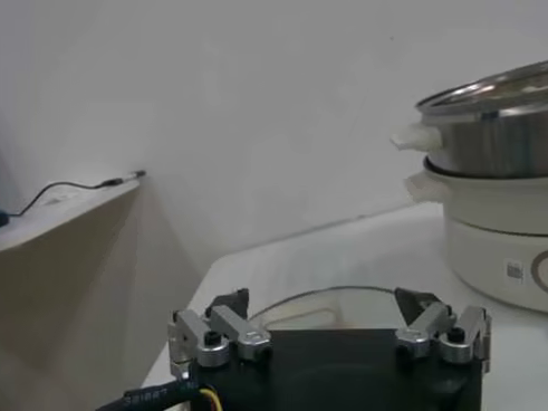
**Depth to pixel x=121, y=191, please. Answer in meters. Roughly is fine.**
0.69 m.

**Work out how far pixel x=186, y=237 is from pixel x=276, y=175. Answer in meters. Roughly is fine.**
0.23 m.

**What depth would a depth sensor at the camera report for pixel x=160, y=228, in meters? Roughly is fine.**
0.80 m.

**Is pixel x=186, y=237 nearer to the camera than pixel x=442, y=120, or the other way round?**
Pixel x=442, y=120.

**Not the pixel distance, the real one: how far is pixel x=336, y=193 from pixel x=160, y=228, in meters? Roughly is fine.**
0.38 m.

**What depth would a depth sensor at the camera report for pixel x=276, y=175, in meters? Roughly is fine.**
0.74 m.

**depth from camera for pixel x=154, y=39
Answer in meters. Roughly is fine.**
0.70 m.

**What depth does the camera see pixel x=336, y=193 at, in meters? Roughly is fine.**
0.74 m.

